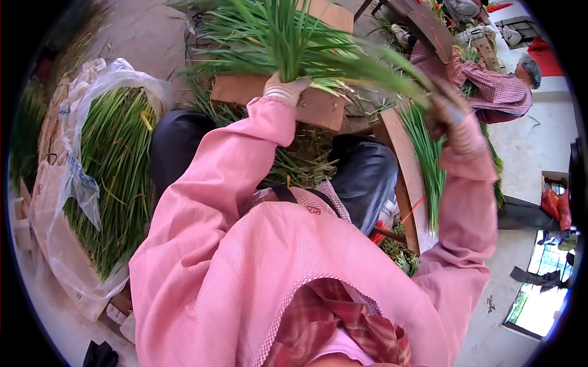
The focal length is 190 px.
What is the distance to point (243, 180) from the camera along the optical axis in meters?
0.254

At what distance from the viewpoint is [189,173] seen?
0.830ft

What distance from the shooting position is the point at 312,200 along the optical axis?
1.254 feet

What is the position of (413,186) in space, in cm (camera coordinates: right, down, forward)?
(37.7, 0.2, 51.9)

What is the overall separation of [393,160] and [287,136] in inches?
12.53

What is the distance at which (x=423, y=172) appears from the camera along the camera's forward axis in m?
0.515

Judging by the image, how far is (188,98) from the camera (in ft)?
2.232

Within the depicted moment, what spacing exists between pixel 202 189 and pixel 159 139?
0.540 feet

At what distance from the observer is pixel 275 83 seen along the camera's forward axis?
30.3 centimetres

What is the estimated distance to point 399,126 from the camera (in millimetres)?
486

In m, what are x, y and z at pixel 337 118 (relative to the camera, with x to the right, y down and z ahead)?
(0.112, -0.182, 0.476)

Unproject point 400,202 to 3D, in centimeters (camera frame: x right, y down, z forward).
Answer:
(37.0, 5.9, 59.1)

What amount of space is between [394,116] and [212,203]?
1.743 ft

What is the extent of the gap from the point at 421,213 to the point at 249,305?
620mm

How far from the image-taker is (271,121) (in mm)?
274

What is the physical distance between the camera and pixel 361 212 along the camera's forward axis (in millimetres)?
444
